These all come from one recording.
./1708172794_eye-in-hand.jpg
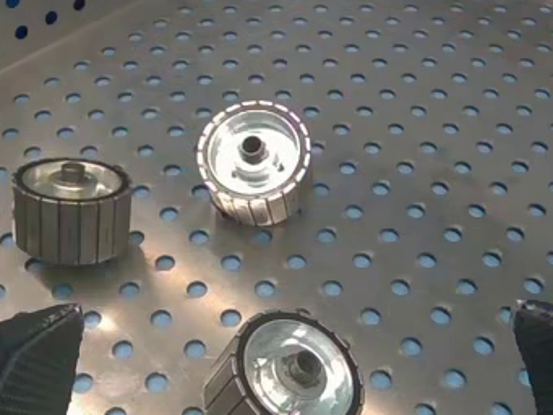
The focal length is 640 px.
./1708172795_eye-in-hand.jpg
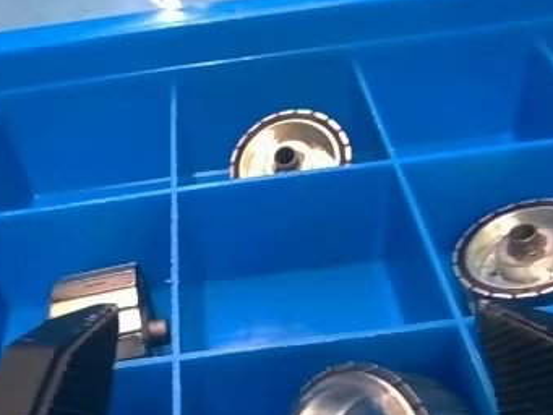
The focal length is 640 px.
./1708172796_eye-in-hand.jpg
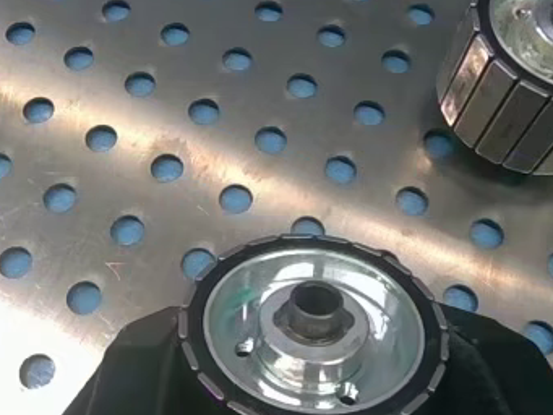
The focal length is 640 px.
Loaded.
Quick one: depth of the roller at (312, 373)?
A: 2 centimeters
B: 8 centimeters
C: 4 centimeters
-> B
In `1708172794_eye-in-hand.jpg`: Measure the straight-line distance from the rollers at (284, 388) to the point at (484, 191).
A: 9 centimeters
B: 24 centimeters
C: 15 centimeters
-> C
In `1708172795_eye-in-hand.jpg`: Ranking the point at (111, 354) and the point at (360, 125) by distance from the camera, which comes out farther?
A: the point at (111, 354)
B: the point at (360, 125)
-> B
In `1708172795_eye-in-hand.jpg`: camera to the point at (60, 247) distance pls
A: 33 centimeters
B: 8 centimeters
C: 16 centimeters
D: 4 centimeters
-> C
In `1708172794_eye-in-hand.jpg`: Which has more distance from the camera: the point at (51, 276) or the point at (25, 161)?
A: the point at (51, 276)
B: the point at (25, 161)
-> B
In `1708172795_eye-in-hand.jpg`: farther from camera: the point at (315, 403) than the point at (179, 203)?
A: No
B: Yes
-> A
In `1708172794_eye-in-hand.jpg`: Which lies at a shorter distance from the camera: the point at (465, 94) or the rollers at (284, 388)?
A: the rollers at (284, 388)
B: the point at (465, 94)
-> A
